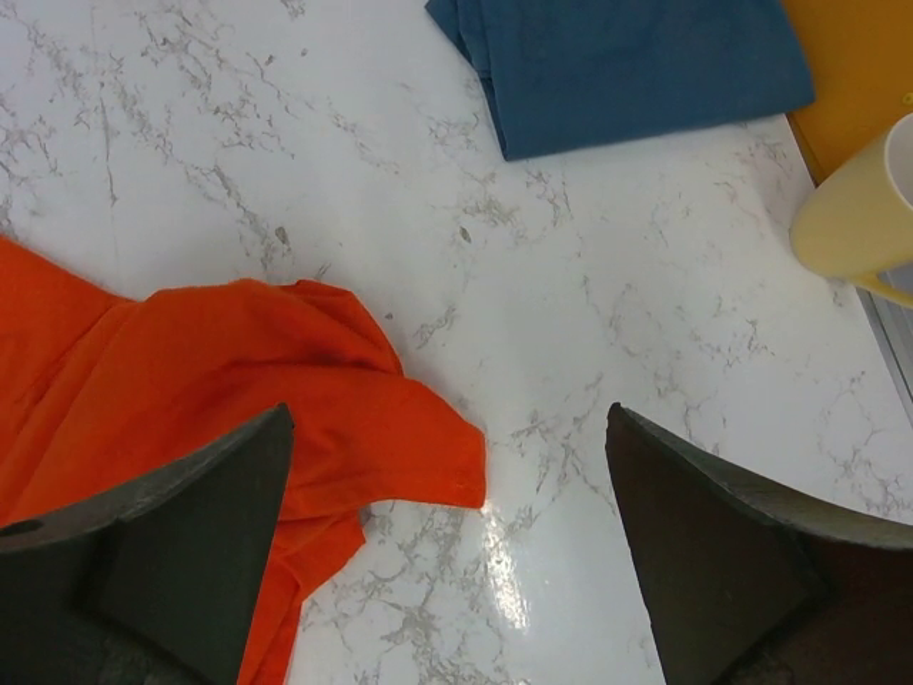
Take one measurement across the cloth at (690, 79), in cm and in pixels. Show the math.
Physical span ≈ 24.7 cm
Endpoints: (481, 79), (811, 79)
Apparent span = 811 − 481 = 330 px
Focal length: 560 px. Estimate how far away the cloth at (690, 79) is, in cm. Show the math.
Distance = focal length × physical span ÷ apparent span = 560 × 24.7 ÷ 330 = 41.9 cm
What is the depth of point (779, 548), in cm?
7.1
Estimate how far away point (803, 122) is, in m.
0.44
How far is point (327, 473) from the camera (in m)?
0.32
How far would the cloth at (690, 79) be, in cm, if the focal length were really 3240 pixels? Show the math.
Distance = focal length × physical span ÷ apparent span = 3240 × 24.7 ÷ 330 = 242.5 cm
